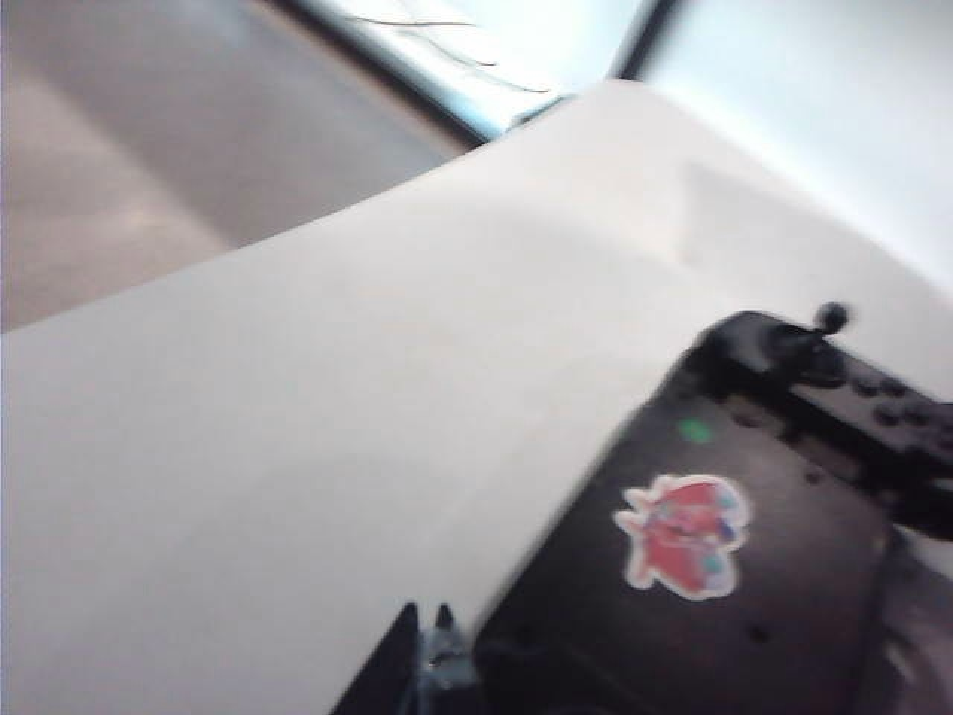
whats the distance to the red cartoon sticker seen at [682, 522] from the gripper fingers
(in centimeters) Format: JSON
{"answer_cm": 11.1}

